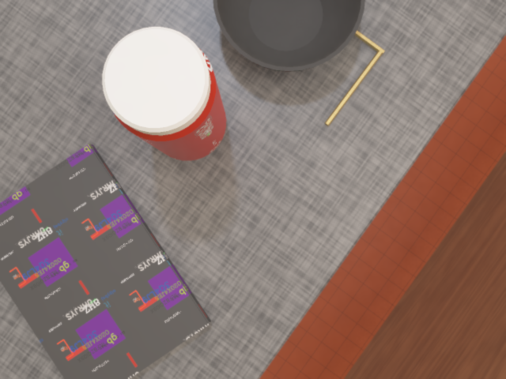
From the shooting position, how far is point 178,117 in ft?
0.902

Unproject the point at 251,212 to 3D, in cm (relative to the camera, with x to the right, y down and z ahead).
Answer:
(-0.2, 1.9, 41.7)

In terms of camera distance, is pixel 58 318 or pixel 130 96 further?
pixel 58 318

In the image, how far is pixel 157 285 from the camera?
1.323ft

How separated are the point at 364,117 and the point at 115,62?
8.63 inches

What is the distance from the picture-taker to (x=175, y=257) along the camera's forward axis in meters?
0.415

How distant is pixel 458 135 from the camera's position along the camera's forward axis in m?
1.104

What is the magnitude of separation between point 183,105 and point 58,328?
0.231m

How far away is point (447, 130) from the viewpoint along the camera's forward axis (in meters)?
1.105

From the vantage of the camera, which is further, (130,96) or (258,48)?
(258,48)

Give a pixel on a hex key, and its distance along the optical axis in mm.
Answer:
[360,77], 417 mm

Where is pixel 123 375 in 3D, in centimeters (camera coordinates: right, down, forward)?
(-10.1, 14.6, 40.0)

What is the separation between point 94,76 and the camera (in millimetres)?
421

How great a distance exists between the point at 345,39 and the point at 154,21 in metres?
0.158

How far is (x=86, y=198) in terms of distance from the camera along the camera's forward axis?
40.6 centimetres

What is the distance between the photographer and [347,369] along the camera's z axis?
42.71 inches

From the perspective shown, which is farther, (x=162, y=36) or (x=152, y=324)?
(x=152, y=324)

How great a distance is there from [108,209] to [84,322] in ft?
0.297
